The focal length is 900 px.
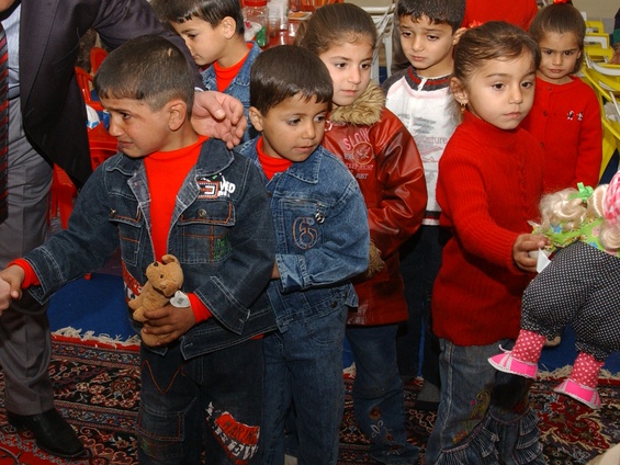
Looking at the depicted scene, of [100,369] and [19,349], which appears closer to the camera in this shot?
[19,349]

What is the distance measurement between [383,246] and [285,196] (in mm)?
405

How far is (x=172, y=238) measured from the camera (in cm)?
224

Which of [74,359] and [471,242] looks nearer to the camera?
[471,242]

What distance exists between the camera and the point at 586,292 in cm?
204

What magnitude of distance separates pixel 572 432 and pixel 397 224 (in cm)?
117

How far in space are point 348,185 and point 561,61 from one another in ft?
5.04

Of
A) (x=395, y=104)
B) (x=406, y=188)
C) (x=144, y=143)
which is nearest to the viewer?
(x=144, y=143)

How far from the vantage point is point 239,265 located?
7.33 ft

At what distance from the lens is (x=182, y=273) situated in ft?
7.26

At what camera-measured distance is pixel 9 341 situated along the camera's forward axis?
2959mm

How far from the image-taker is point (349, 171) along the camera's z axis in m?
2.54

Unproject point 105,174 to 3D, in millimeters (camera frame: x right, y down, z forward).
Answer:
(-533, -150, 2305)

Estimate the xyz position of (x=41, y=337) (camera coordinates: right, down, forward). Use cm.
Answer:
(-92, 36, 300)

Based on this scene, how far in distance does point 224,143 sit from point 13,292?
66 cm

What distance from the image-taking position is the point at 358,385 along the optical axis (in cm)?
286

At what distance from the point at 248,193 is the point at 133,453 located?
4.29 feet

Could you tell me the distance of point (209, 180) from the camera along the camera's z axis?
2.21m

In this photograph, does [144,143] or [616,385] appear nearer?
[144,143]

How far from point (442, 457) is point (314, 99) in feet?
3.80

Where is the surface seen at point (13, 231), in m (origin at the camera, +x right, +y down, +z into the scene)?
(-0.96, 0.00, 2.83)

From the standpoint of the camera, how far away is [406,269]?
327 centimetres

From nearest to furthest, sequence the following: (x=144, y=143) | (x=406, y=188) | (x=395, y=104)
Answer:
(x=144, y=143) → (x=406, y=188) → (x=395, y=104)
